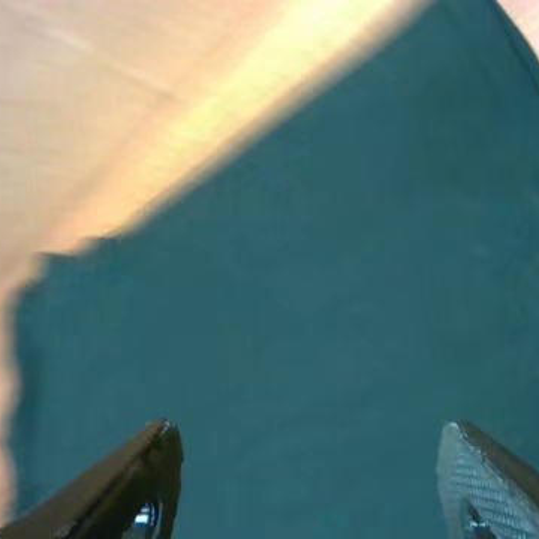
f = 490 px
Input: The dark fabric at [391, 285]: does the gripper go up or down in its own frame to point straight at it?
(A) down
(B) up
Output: A
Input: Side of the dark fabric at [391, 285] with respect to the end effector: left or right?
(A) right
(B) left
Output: A
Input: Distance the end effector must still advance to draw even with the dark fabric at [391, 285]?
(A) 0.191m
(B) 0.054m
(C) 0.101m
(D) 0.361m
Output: A
